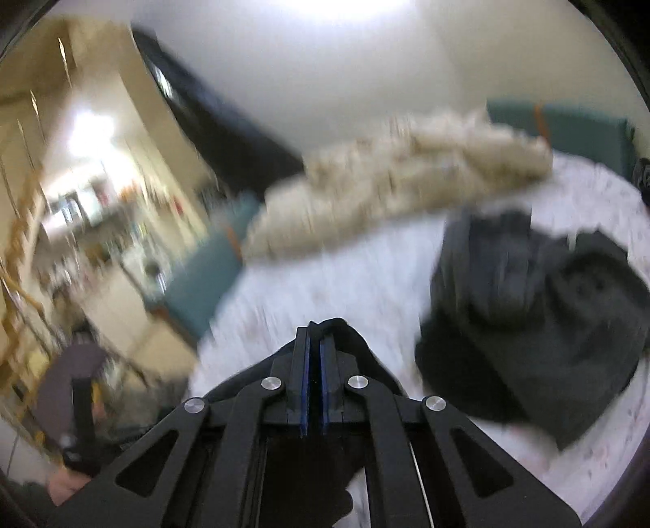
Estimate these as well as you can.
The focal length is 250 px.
Compared with the spot at pixel (406, 94), is the spot at pixel (498, 179) closer to the camera? Yes or no? -> Yes.
Guess how far the spot at pixel (177, 189) is from the lens. -> Around 2974mm.
is the spot at pixel (221, 71) further away than 620mm from cam
Yes or no? -> Yes.
Roughly how much farther back than the spot at pixel (246, 177) is the spot at pixel (150, 332)? -> Around 1036mm.
Report the depth value at the spot at pixel (506, 258). -> Around 264mm.
